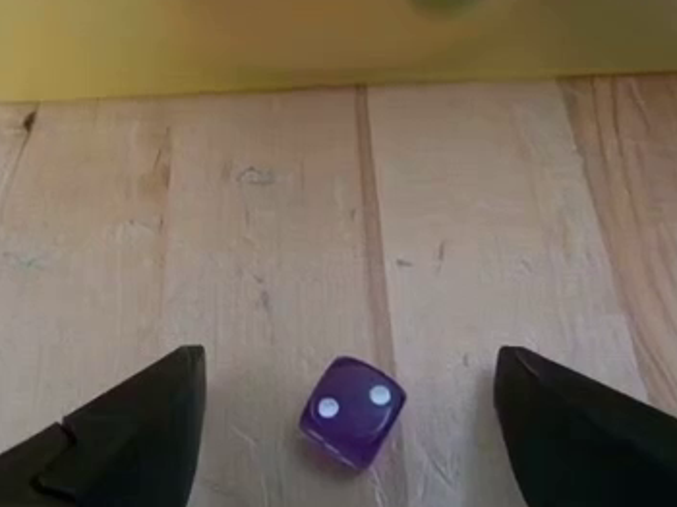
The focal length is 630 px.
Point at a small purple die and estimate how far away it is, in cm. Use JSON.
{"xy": [351, 409], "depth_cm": 9.8}
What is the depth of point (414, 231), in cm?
12.7
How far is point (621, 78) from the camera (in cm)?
14.3
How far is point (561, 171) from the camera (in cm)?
13.2
